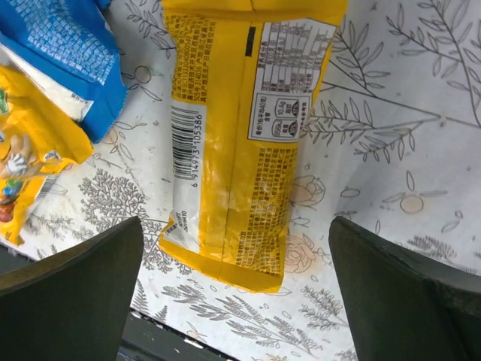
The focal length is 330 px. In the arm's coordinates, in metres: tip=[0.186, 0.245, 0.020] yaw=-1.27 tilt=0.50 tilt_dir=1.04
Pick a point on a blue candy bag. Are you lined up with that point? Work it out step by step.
Blue candy bag: at (52, 34)
Where the gripper would land: (235, 224)
Gap right in the picture ≈ -0.069 m
Gap up in the picture ≈ 0.079 m
Picture right, in the arm's axes = (cos(yaw), sin(yaw)) = (cos(-1.27), sin(-1.27)) = (0.296, -0.955)
Picture up, in the arm's axes = (-sin(yaw), cos(yaw)) = (0.955, 0.296)
Move = gap right * picture right + gap up * picture up = -0.069 * (0.296, -0.955) + 0.079 * (0.955, 0.296) = (0.055, 0.089) m
Target = tip + move = (0.186, 0.245) + (0.055, 0.089) = (0.241, 0.334) m
Length of the move = sqrt(0.055^2 + 0.089^2) = 0.105 m
Lined up (within 0.02 m)? 0.105 >= 0.02, so no
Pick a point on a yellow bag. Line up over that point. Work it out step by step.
Yellow bag: at (253, 44)
Where the gripper would land: (235, 224)
Gap right in the picture ≈ 0.008 m
Gap up in the picture ≈ 0.076 m
Picture right, in the arm's axes = (cos(yaw), sin(yaw)) = (cos(-1.27), sin(-1.27)) = (0.296, -0.955)
Picture up, in the arm's axes = (-sin(yaw), cos(yaw)) = (0.955, 0.296)
Move = gap right * picture right + gap up * picture up = 0.008 * (0.296, -0.955) + 0.076 * (0.955, 0.296) = (0.075, 0.015) m
Target = tip + move = (0.186, 0.245) + (0.075, 0.015) = (0.261, 0.260) m
Length of the move = sqrt(0.075^2 + 0.015^2) = 0.076 m
Already lined up (within 0.02 m)? 0.076 >= 0.02, so no
